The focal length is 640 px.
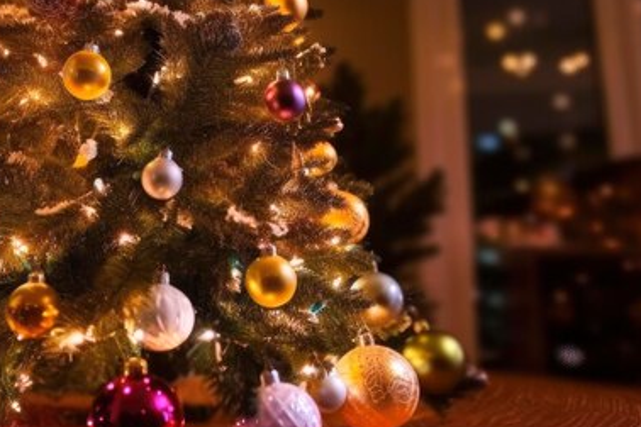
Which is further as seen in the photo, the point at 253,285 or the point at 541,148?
the point at 541,148

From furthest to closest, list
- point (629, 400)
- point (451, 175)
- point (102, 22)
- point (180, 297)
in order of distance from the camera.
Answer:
point (451, 175), point (629, 400), point (102, 22), point (180, 297)

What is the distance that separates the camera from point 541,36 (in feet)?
7.80

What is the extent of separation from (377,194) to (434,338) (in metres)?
0.76

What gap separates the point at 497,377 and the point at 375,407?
640mm

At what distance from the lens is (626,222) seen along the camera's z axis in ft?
5.83

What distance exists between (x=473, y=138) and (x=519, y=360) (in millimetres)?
814

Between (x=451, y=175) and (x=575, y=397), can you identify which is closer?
(x=575, y=397)

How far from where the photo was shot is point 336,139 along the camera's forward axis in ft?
5.49

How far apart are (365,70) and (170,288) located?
1.68m

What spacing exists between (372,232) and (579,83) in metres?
1.17

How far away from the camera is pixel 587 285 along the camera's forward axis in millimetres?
1755

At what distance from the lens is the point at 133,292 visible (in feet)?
2.23

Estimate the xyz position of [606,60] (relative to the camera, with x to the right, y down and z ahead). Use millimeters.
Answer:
(1023, -551, 2325)

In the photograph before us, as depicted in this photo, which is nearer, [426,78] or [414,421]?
[414,421]

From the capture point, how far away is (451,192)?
223 centimetres

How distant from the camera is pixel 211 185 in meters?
0.79

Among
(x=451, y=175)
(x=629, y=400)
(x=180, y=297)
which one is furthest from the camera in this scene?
(x=451, y=175)

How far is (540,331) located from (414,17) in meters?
1.17

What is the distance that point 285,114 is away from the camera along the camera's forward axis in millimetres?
754

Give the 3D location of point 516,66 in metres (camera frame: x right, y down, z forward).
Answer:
(0.72, -0.54, 2.36)

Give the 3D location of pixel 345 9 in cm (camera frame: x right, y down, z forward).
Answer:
(8, -69, 214)

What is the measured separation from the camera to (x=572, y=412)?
0.91 m
